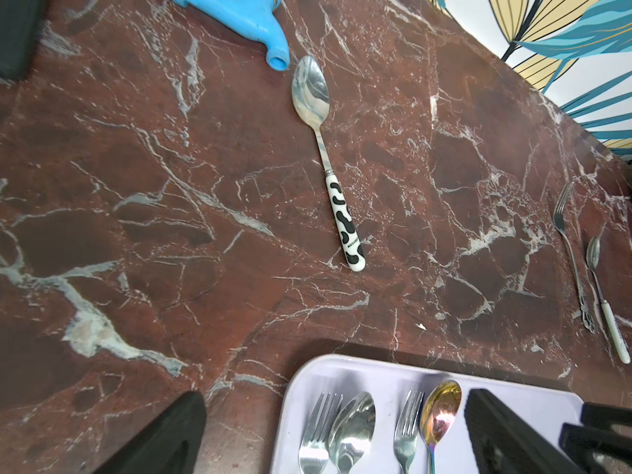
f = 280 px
Right now, the black-and-white handle at [348, 231] is 153 mm from the gripper tips.
The left/right gap between the gripper fingers and the blue tap measures 71 mm left.
The gripper's remaining advance to be level with the blue tap is 216 mm.
